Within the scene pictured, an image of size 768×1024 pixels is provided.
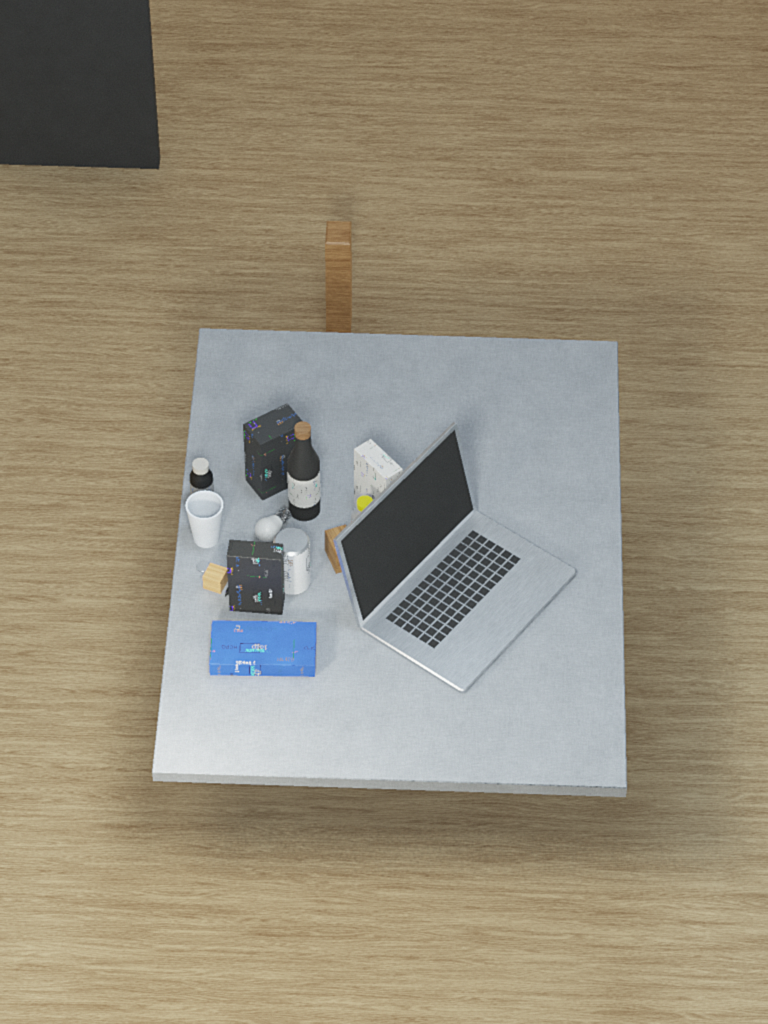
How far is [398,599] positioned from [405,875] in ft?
2.49

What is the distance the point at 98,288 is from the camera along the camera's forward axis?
22.356ft

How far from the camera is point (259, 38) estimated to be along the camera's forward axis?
7383 mm

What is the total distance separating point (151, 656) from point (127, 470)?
52.3 cm

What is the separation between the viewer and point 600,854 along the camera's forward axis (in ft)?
19.08

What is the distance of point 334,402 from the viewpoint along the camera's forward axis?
5.60 m

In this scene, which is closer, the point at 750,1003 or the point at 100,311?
the point at 750,1003

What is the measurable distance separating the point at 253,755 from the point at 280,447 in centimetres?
61.8

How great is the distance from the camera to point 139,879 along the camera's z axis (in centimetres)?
577.1

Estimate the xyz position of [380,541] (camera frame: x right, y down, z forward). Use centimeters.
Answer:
(-0.6, 5.3, 519.9)

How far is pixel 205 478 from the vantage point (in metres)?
5.36

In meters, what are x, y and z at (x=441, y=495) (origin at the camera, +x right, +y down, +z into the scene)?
(0.105, -0.030, 5.305)

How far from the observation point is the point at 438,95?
725.1 cm

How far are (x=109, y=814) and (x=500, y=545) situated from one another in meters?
1.08

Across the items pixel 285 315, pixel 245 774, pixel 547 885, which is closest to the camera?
pixel 245 774

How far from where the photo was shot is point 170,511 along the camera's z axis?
6.38 meters

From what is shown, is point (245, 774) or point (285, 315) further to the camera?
point (285, 315)

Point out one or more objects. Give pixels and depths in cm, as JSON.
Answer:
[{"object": "block", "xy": [215, 578], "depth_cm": 527.4}, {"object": "bottle", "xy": [303, 476], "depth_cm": 530.7}]
